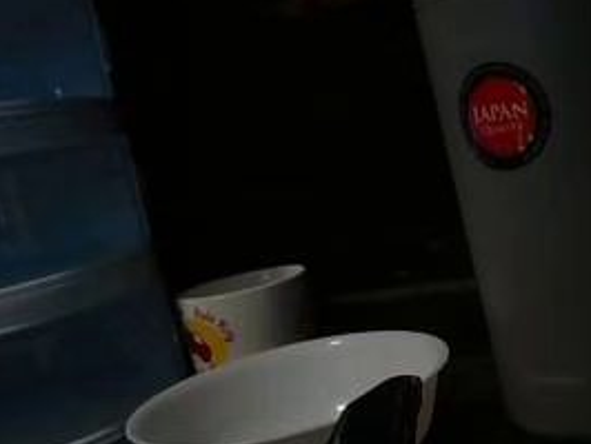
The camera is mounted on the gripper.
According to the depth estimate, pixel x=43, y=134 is 57.7 cm from the camera.
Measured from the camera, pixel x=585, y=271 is 40.0 cm away.
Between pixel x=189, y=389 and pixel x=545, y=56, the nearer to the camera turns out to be pixel x=545, y=56.
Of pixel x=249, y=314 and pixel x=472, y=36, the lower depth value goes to pixel x=472, y=36.
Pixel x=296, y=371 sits 52.2 cm from the camera.
